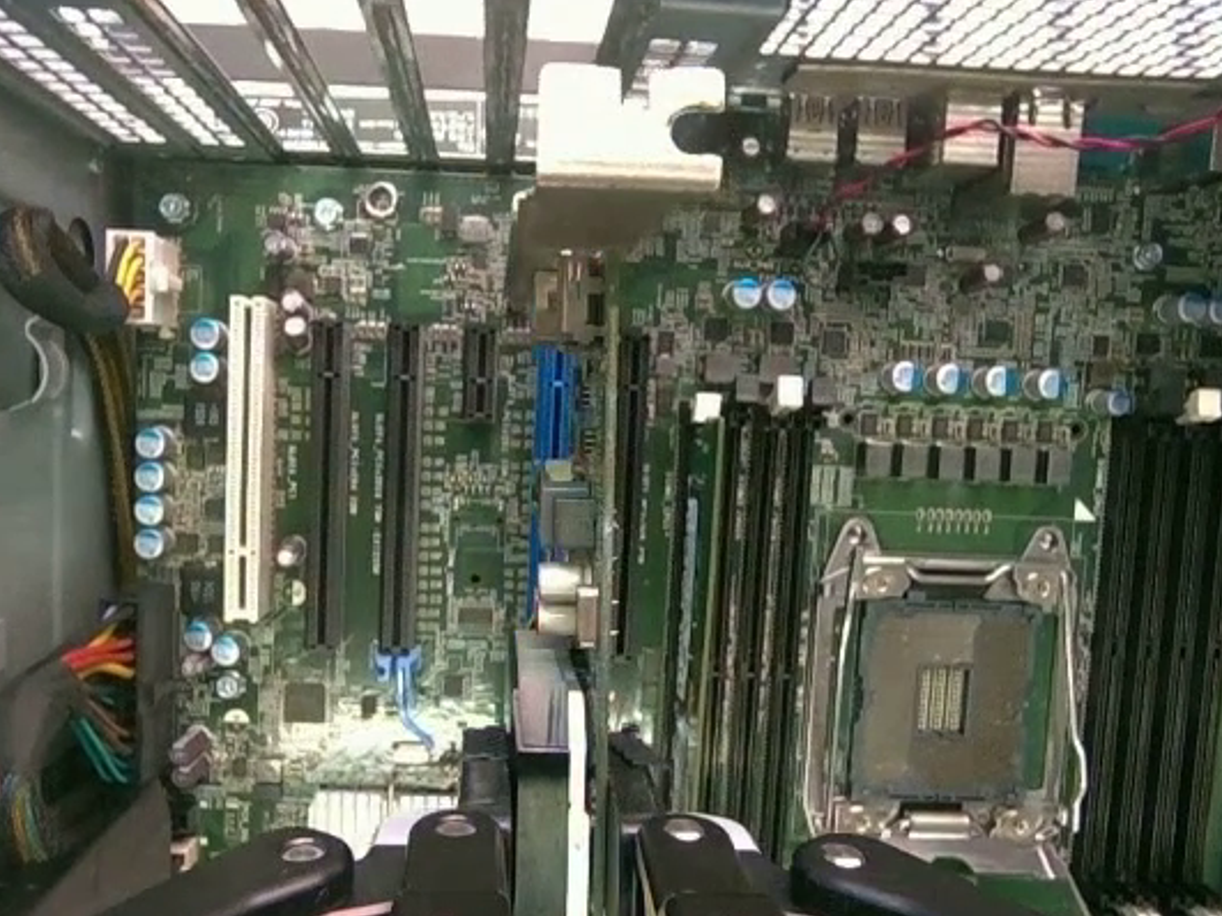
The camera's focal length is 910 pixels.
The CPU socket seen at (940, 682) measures 7.9 cm across.
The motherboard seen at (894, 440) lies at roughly 25.5 cm from the camera.
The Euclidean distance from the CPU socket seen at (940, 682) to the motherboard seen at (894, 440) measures 7.1 cm.
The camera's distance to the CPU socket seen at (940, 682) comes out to 25.8 cm.
